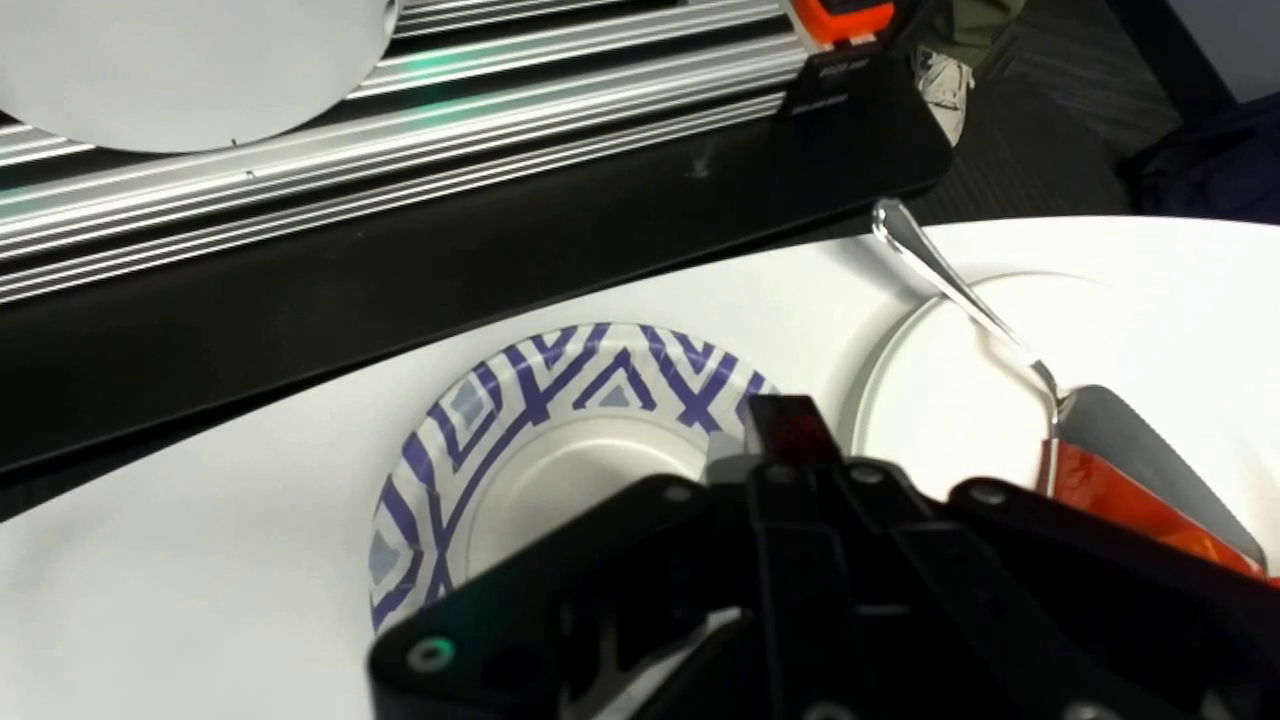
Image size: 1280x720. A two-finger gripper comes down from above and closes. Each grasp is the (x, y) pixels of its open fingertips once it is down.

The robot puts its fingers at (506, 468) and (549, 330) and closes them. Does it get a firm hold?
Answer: No

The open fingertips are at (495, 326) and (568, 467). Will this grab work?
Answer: Yes

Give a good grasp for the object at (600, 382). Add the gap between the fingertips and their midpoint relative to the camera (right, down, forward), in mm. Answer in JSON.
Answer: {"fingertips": [[500, 341], [557, 454]], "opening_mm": 46, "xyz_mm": [-41, 12, 256]}

